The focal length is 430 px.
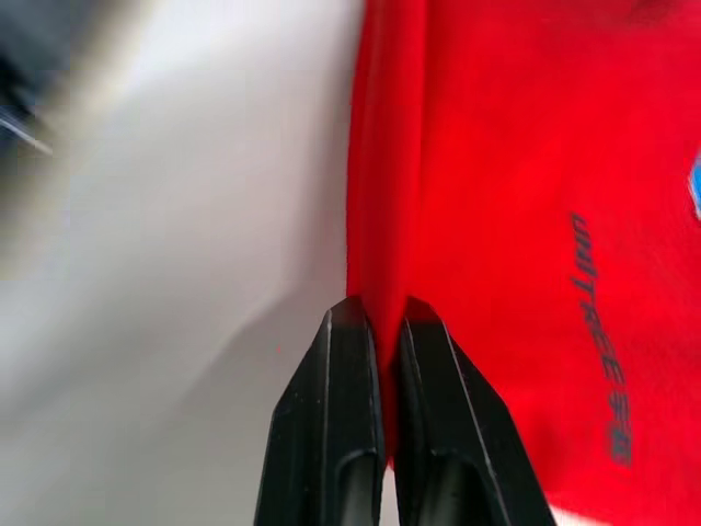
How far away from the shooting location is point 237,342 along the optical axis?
10.6 centimetres

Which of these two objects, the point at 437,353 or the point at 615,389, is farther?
the point at 615,389

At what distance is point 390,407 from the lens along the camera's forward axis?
7.2 cm

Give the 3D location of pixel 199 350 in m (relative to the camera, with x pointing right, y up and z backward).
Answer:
(-0.036, -0.022, -0.104)

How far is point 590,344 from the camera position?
0.118 meters

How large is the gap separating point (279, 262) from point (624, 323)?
3.99 inches

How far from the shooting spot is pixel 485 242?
0.114m

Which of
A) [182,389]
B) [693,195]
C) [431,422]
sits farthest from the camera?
[693,195]

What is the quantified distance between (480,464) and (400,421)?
1.5cm

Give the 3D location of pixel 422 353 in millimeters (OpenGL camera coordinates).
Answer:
(12, -15, -69)

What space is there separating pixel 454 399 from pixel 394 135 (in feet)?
0.195

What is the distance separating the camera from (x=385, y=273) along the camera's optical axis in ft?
0.263

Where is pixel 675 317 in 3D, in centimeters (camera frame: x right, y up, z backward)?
(10.0, -1.8, -12.9)

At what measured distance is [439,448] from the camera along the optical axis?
2.30 inches

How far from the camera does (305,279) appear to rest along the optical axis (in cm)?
11.4

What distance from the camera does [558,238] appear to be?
0.411 feet

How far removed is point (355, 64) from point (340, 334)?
0.301 feet

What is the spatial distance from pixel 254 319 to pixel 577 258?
9.5 cm

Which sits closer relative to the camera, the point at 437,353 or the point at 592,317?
the point at 437,353

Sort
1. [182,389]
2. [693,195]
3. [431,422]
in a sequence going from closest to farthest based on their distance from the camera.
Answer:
[431,422] → [182,389] → [693,195]

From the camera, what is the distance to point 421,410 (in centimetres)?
6.2

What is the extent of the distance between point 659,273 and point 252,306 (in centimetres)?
12.6

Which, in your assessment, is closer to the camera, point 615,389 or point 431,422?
point 431,422
